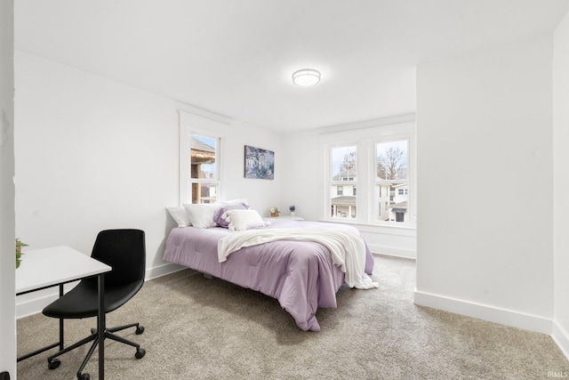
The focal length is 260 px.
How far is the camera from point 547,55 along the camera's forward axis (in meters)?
2.15

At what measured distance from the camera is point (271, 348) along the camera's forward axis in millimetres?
1933

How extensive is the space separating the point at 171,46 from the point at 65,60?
1.21m

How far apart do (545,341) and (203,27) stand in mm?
3666

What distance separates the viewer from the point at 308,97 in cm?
360

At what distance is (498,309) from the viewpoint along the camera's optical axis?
2.29m

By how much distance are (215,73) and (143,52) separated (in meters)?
0.71

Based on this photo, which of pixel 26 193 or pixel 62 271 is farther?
pixel 26 193

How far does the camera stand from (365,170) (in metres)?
4.89

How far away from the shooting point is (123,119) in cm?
315

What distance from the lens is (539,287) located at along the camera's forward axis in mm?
2154

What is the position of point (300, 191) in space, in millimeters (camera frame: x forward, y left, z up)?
(5578, -338, -39)

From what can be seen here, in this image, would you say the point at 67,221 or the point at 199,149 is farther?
the point at 199,149

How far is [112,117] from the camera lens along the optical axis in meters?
3.05

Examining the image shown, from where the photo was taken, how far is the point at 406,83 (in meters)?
3.12

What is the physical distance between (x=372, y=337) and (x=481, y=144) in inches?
77.8

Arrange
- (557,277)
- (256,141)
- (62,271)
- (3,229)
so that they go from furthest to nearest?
(256,141) → (557,277) → (62,271) → (3,229)

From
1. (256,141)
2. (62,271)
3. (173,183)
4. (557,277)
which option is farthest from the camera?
(256,141)

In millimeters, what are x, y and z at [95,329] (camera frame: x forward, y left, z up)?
(1984, 1459, -1078)

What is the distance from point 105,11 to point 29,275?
185 centimetres

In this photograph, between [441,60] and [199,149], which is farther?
[199,149]

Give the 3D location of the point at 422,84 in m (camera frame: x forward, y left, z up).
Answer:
(2.67, -1.44, 1.10)

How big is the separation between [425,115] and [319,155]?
2.80 meters
